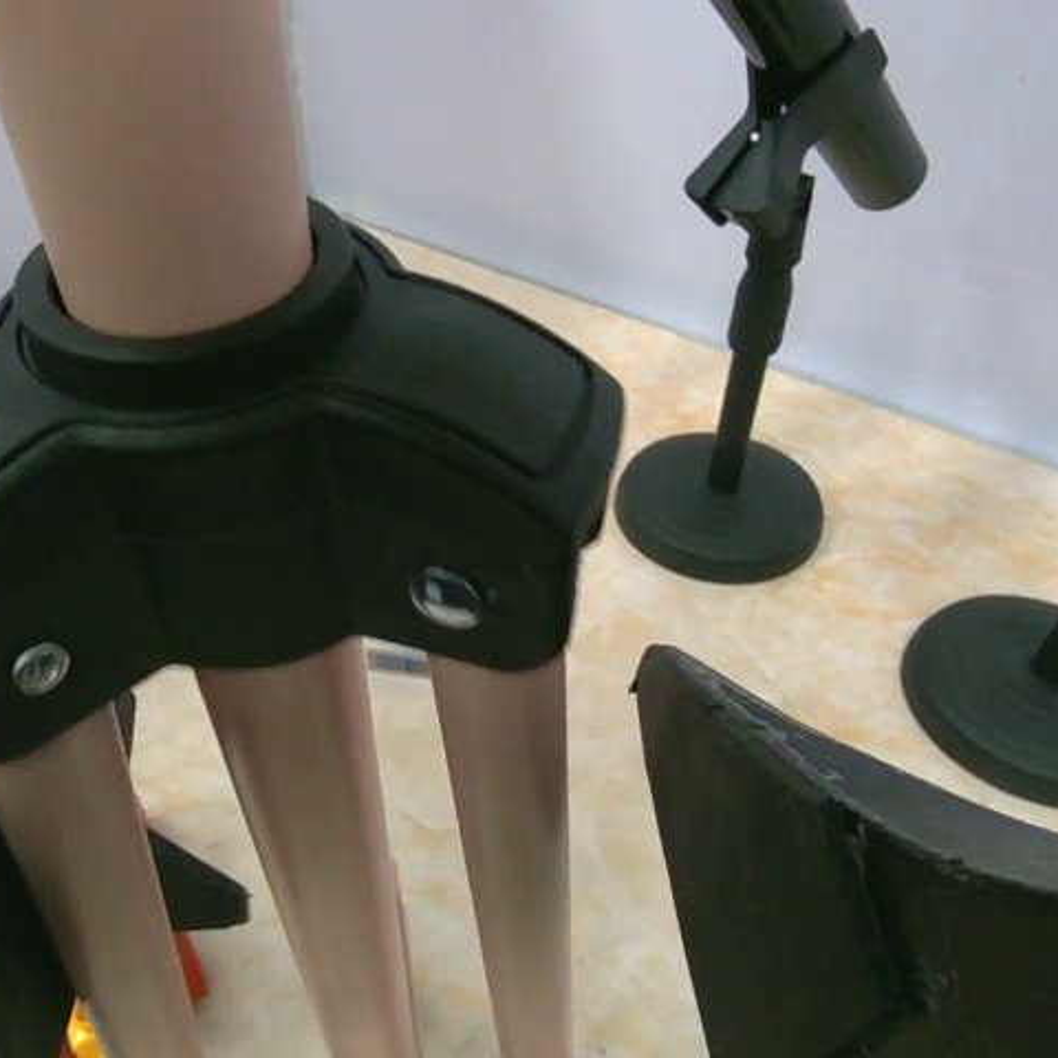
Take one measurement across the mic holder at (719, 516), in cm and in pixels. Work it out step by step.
Physical size ≈ 23.5 cm
Opposite edges: (710, 580), (778, 75)
Apparent size = √((778 − 710)² + (580 − 75)²) = 510 px
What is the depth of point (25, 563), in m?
0.080
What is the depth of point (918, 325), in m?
0.581
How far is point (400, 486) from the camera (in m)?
0.082
